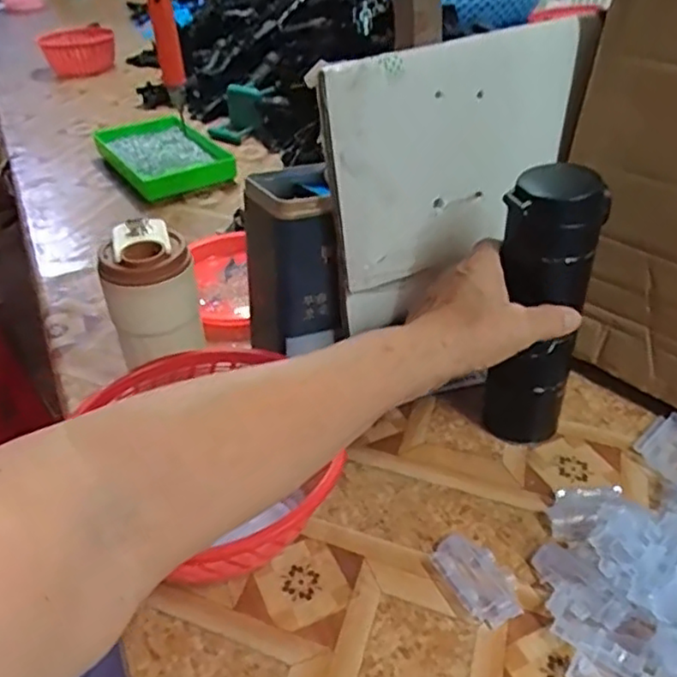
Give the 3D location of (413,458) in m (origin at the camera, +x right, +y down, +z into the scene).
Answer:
(0.063, 0.101, 0.554)

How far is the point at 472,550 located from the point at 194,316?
29.4 centimetres

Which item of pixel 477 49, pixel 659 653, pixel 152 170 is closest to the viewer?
pixel 659 653

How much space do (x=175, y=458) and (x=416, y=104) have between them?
1.063 ft

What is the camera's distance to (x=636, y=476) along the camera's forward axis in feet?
1.722

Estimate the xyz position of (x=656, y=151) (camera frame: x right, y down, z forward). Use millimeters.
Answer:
(241, -142, 498)

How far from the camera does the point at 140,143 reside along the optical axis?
1.107 metres

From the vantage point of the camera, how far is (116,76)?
5.301ft

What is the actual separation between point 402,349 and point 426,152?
195 millimetres

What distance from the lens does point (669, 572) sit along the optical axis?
41.5cm

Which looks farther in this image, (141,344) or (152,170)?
(152,170)

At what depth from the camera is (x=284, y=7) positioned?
124.6 cm

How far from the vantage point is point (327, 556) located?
482 mm

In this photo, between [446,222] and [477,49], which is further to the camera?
[446,222]

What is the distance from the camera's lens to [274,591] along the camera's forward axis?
0.458 meters

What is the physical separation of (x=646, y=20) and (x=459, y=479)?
374 millimetres

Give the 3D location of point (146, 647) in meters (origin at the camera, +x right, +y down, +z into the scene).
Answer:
(-0.124, 0.201, 0.429)

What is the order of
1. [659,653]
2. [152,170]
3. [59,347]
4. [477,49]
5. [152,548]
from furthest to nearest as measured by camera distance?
[152,170] > [59,347] > [477,49] > [659,653] > [152,548]

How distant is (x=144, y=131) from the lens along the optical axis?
1.119 m

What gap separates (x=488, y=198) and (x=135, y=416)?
36.9cm

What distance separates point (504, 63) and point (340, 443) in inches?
12.92

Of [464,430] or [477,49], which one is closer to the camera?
[477,49]

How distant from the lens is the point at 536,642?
42.3cm
